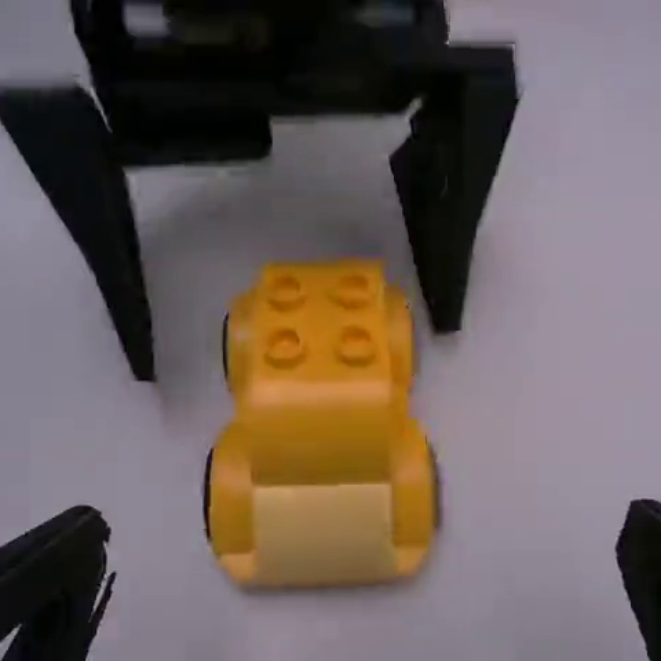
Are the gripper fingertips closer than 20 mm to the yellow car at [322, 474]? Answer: no
